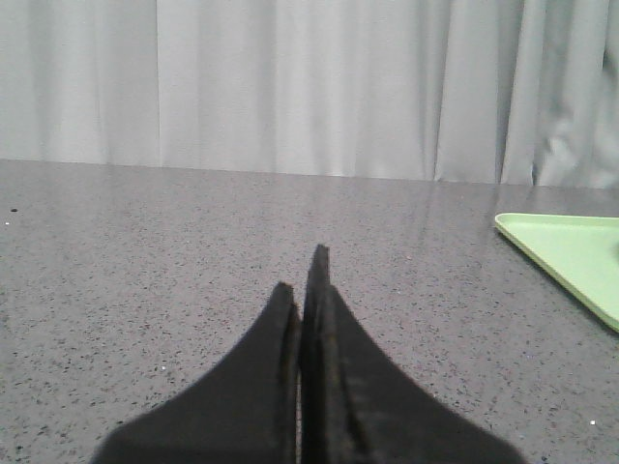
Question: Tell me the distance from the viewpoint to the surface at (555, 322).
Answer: 0.349 metres

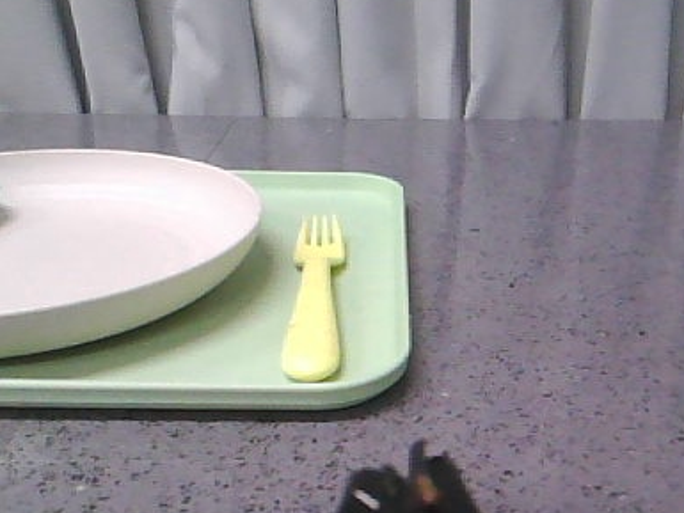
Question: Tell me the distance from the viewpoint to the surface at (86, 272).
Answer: 0.424 metres

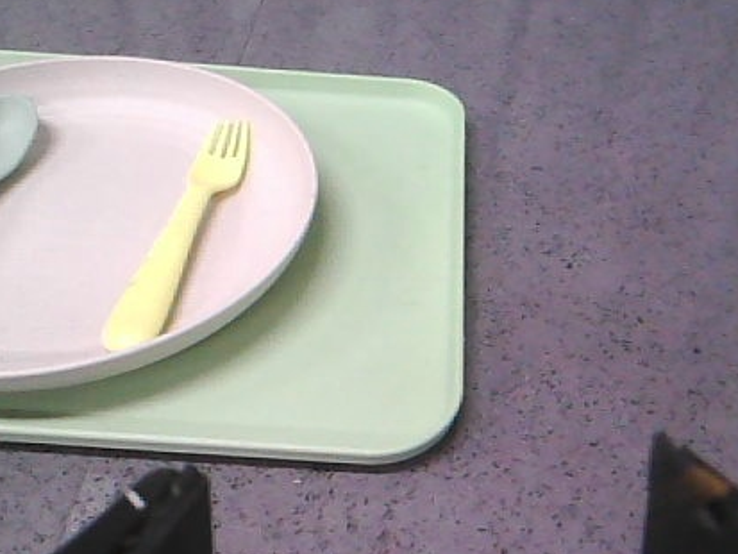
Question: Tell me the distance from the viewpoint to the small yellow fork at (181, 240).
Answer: 0.401 metres

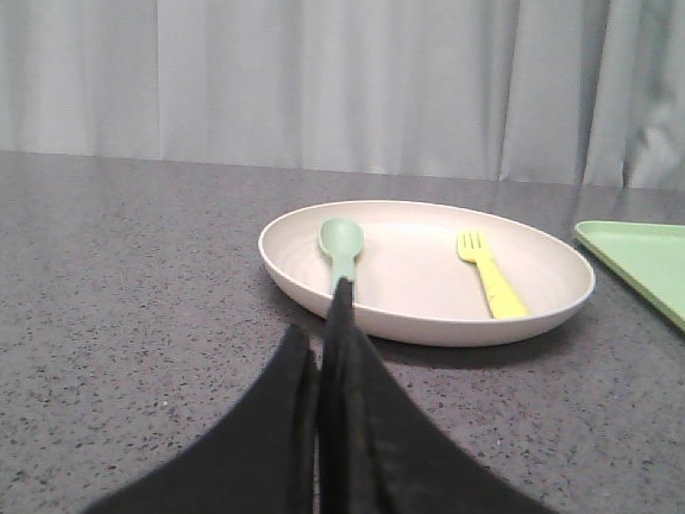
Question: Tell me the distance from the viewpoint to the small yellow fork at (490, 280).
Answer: 0.409 metres

